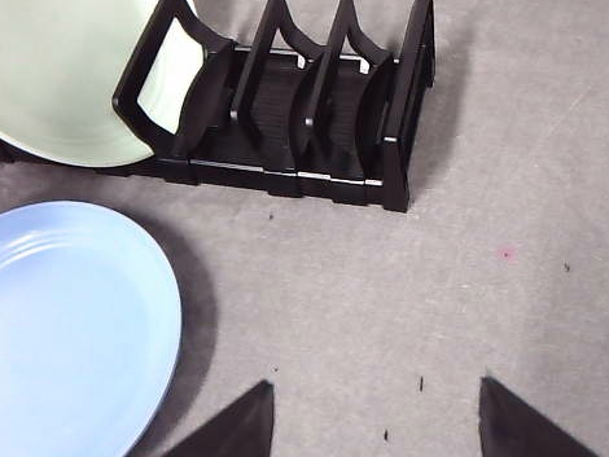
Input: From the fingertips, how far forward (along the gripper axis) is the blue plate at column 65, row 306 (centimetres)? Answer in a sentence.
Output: To be level with the blue plate at column 65, row 306, the gripper must still advance 23.3 centimetres.
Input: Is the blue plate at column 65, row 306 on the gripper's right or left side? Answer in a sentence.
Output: The side of the gripper that the blue plate at column 65, row 306 is on is the left.
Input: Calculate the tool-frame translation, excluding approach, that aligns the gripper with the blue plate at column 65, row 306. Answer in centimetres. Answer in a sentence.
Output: In the gripper's frame, pointing the fingers straight at the blue plate at column 65, row 306 calls for a shift of 19.6 centimetres to the left and 9.1 centimetres down.
